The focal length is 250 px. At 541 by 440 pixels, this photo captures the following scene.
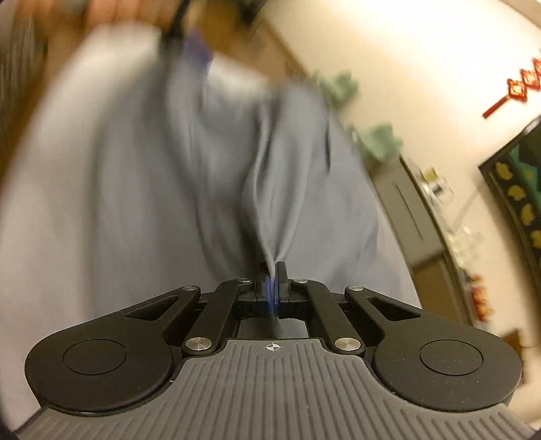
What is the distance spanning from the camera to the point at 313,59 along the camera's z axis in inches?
102.65

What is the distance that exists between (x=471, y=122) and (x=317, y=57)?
6.629ft

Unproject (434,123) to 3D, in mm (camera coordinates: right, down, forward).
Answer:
(1204, -741, 1527)

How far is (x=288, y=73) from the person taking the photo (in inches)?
93.05

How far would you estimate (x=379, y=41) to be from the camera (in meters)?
1.926

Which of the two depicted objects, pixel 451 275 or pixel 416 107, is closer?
pixel 451 275

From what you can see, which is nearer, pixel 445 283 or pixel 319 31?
pixel 445 283

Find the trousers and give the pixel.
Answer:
(264, 190)

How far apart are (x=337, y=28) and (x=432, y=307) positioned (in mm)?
3092

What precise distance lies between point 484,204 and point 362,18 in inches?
95.01

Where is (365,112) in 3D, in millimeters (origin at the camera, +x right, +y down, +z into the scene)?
(813, -990, 2028)

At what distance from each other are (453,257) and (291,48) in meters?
3.343

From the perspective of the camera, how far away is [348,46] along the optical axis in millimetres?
2220

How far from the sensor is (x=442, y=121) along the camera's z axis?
1.480 meters

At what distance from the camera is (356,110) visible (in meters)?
2.113

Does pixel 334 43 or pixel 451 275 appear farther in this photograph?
pixel 334 43

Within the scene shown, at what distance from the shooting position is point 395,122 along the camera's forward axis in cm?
179.8

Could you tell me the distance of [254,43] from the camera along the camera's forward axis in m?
2.331
